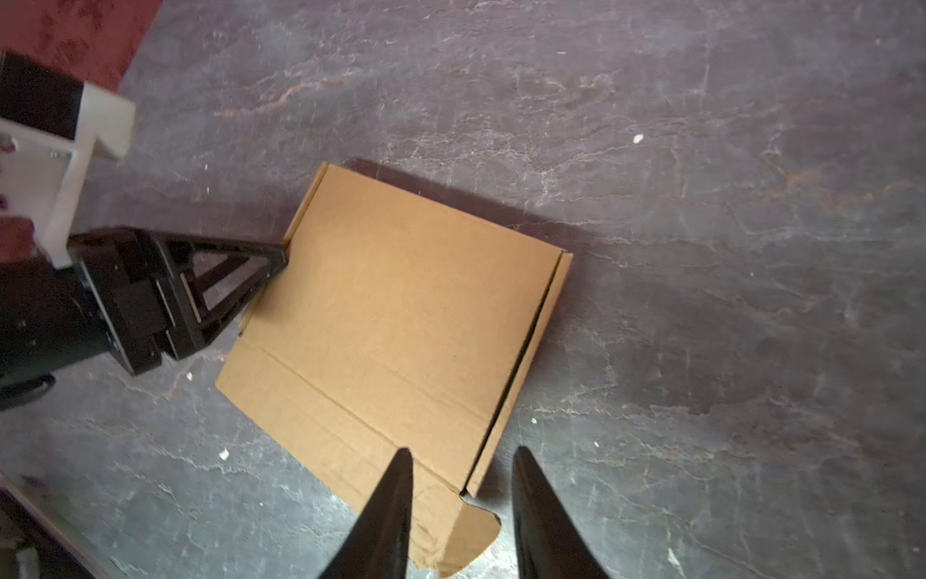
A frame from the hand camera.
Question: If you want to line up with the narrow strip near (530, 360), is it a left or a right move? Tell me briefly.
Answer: Right, as far as I can tell.

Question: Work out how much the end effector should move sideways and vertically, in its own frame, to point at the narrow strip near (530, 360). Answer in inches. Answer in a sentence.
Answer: It's 1.7 inches right and 1.2 inches down.

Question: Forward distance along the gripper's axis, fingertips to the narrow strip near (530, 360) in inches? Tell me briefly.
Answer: Around 3.2 inches forward.

